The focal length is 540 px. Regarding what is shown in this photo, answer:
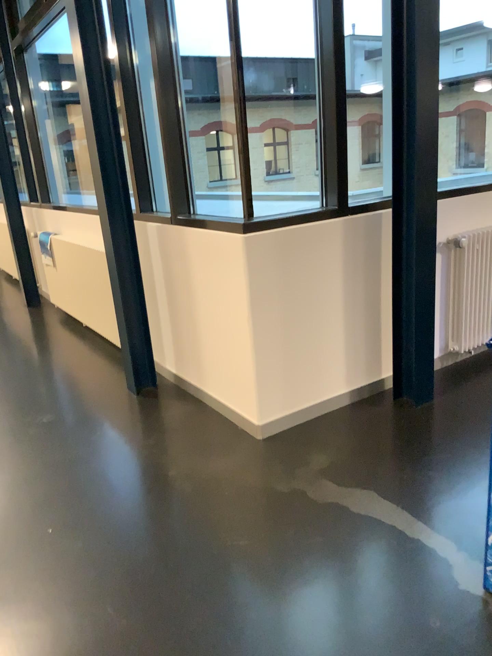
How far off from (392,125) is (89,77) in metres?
1.65

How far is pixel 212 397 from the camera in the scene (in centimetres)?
320

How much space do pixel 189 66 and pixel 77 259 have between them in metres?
1.68

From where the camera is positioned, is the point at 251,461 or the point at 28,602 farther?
the point at 251,461

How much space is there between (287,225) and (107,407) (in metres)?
1.62

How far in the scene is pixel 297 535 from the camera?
6.84ft

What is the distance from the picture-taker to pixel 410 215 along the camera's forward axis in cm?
277

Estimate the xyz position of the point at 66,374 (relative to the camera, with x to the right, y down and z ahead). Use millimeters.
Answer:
(-1294, 387, 3953)

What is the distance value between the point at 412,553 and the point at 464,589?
211 millimetres

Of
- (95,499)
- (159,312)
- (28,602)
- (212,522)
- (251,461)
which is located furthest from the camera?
(159,312)

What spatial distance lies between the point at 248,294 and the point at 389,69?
1.30m

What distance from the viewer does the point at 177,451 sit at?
9.14ft

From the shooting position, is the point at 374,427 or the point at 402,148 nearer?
the point at 402,148

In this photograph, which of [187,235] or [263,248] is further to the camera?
[187,235]

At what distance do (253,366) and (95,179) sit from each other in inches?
57.1

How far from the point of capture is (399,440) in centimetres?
269

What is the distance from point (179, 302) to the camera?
10.8ft

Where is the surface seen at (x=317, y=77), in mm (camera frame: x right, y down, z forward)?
(355, -1189, 2654)

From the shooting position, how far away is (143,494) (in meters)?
2.44

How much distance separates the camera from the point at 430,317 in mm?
3023

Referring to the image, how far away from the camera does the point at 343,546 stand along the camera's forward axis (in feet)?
6.59

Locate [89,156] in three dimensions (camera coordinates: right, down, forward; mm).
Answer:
(-880, -932, 3086)

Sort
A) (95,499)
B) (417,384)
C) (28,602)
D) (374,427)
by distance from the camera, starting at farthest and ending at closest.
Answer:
(417,384) > (374,427) > (95,499) > (28,602)
